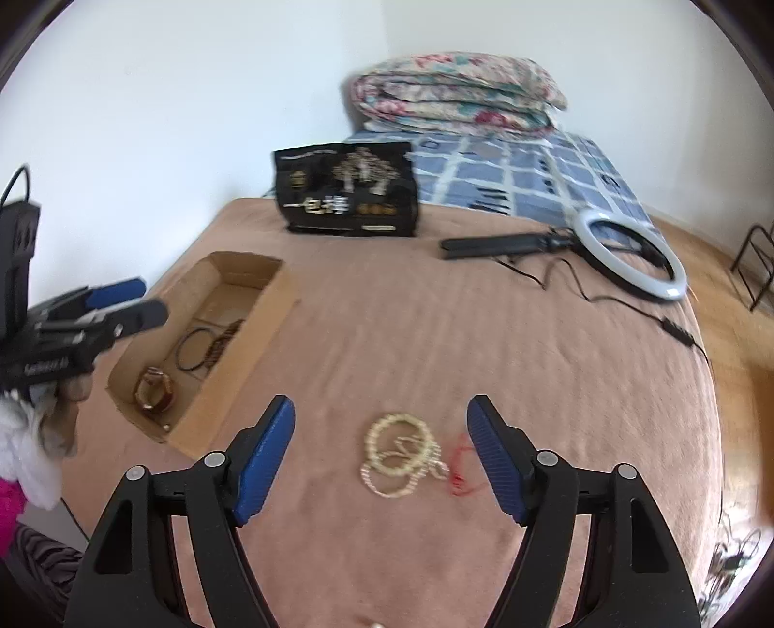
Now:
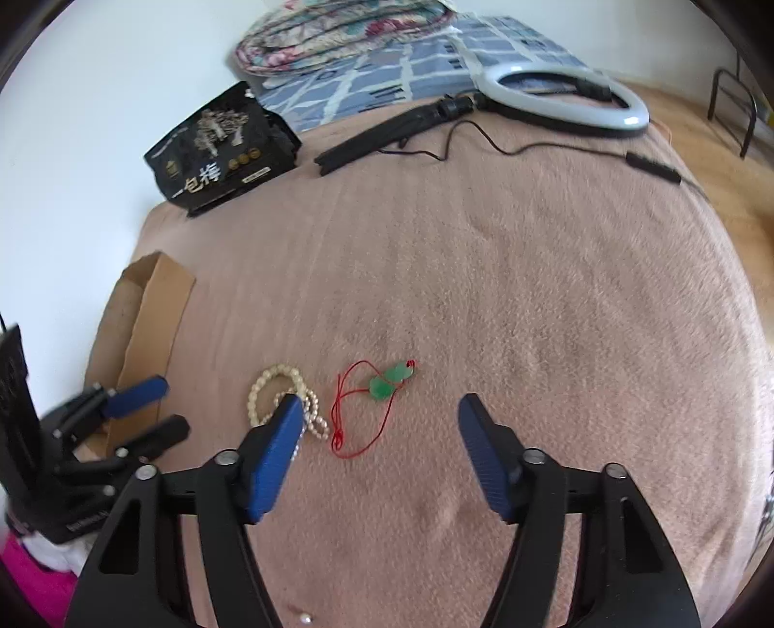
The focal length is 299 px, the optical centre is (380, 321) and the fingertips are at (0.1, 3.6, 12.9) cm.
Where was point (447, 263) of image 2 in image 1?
[541, 373]
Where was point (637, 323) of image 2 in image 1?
[644, 439]
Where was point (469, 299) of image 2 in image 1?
[553, 402]
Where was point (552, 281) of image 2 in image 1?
[601, 402]
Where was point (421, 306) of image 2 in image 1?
[522, 399]
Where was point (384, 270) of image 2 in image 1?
[499, 366]
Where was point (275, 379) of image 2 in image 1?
[399, 424]
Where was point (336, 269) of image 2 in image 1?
[461, 351]
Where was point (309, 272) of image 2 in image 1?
[435, 345]
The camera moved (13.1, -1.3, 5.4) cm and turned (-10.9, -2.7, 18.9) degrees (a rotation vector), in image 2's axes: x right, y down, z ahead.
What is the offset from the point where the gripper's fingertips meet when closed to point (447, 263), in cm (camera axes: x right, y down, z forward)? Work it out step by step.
Same point in image 1: (541, 373)
Lens distortion: too large to triangulate
Depth by eye ≈ 21.1 cm
Right of the camera ≈ 4.9 cm
Down from the camera ≈ -4.2 cm
From the fingertips = (right, down, depth) - fingertips = (4.9, -4.2, 21.1) - (0.1, 3.6, 12.9) = (4.8, -7.8, 8.2) cm
Between the fingers? no
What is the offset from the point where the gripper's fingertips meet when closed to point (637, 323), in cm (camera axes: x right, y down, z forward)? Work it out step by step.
Same point in image 1: (644, 439)
Lens distortion: too large to triangulate
Depth by eye ≈ 14.2 cm
Right of the camera ≈ 16.9 cm
Down from the camera ≈ 0.2 cm
From the fingertips = (right, down, depth) - fingertips = (16.9, 0.2, 14.2) - (0.1, 3.6, 12.9) = (16.8, -3.4, 1.3) cm
Between the fingers? no
